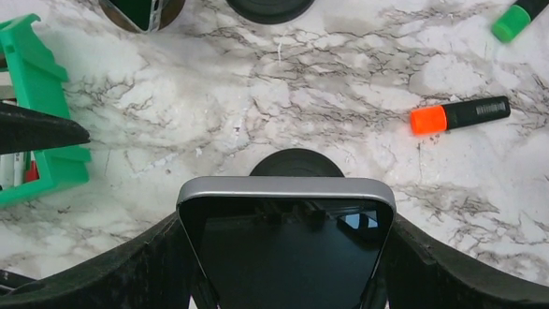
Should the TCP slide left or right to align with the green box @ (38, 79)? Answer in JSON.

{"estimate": "left"}

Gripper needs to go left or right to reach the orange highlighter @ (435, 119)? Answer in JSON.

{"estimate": "right"}

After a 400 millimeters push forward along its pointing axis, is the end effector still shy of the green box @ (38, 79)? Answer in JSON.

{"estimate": false}

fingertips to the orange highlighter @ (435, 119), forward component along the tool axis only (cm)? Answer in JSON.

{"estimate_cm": 20.2}

